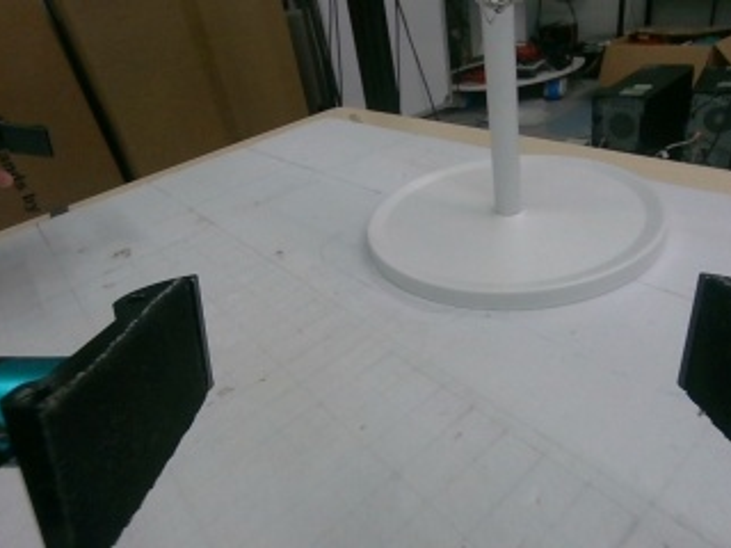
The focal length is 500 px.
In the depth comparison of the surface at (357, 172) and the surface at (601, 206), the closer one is the surface at (601, 206).
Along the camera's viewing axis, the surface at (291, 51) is 201.5 centimetres out.
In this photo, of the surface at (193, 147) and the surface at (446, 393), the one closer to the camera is the surface at (446, 393).
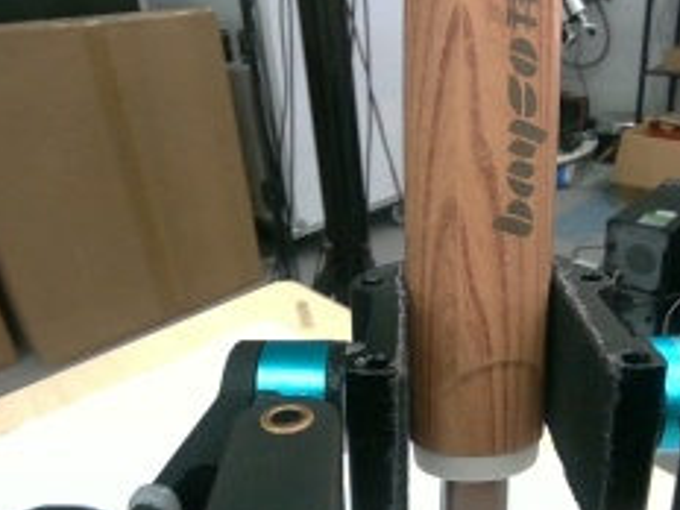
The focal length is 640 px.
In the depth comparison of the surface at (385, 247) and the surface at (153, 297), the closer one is the surface at (153, 297).
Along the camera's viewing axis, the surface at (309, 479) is 5.8 centimetres out.
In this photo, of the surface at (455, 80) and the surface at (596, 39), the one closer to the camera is the surface at (455, 80).
